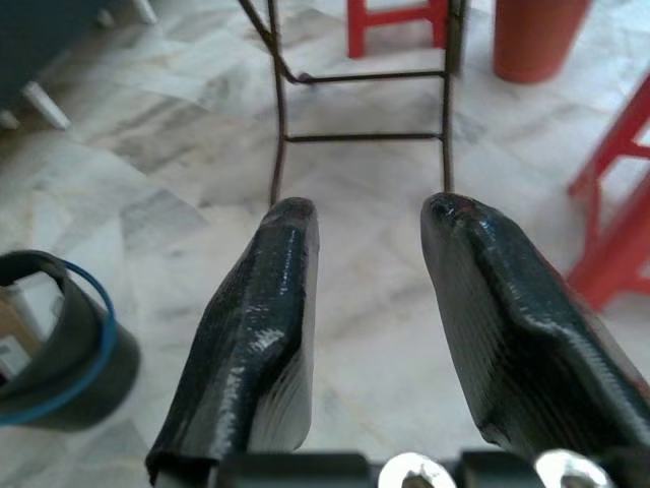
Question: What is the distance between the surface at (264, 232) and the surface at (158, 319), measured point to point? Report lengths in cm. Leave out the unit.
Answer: 98.1

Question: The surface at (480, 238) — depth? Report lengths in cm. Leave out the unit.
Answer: 6.8

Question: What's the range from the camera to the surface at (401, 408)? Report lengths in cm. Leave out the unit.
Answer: 75.3

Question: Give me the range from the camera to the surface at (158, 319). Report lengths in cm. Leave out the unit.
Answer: 96.2

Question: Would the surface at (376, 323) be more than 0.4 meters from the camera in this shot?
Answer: yes

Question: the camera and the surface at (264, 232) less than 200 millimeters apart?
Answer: yes

